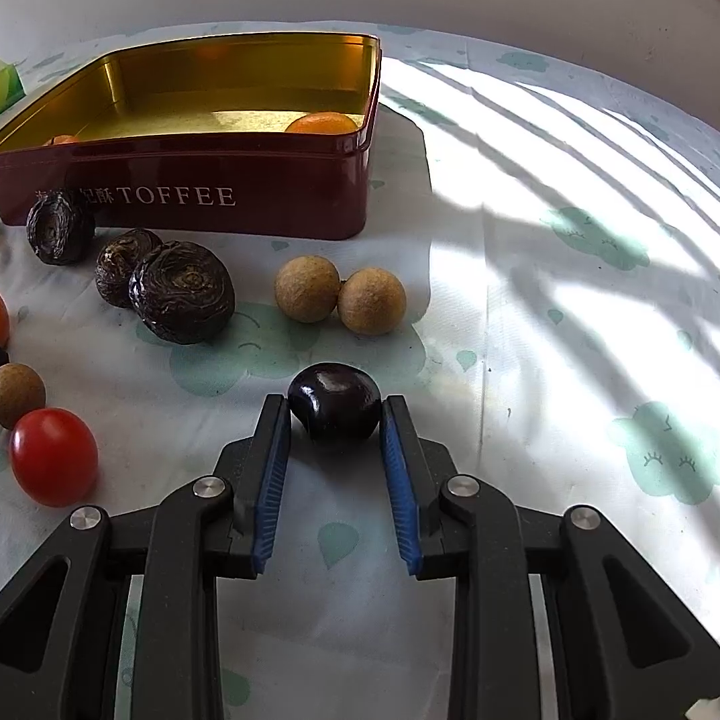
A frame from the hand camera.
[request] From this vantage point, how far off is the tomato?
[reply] 9.3 centimeters, roughly.
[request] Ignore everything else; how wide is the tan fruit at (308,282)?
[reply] About 2.2 centimeters.
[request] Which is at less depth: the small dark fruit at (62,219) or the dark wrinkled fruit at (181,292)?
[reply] the dark wrinkled fruit
